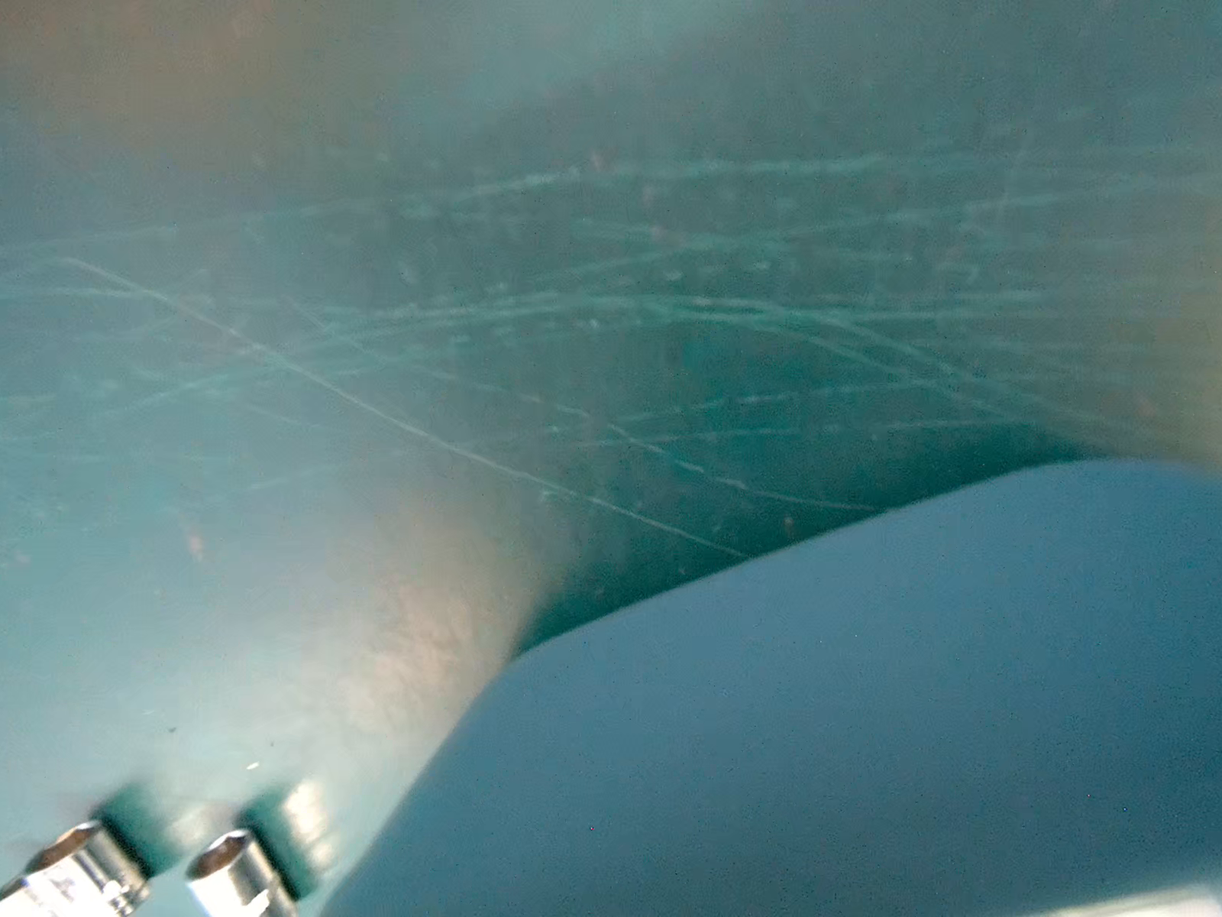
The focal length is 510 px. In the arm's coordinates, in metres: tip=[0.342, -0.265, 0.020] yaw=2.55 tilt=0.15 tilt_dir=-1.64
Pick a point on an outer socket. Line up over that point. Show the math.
Outer socket: at (237, 886)
Spot straight below the gripper: (664, 739)
Gap right in the picture ≈ -0.096 m
Gap up in the picture ≈ -0.039 m
Picture right, in the arm's axes = (cos(yaw), sin(yaw)) = (cos(2.55), sin(2.55)) = (-0.830, 0.558)
Picture up, in the arm's axes = (-sin(yaw), cos(yaw)) = (-0.558, -0.830)
Move = gap right * picture right + gap up * picture up = -0.096 * (-0.830, 0.558) + (-0.039) * (-0.558, -0.830) = (0.101, -0.021) m
Goal = tip + move = (0.342, -0.265) + (0.101, -0.021) = (0.443, -0.286) m
Length of the move = sqrt(0.101^2 + (-0.021)^2) = 0.103 m
Lined up already (within 0.02 m)? 0.103 >= 0.02, so no
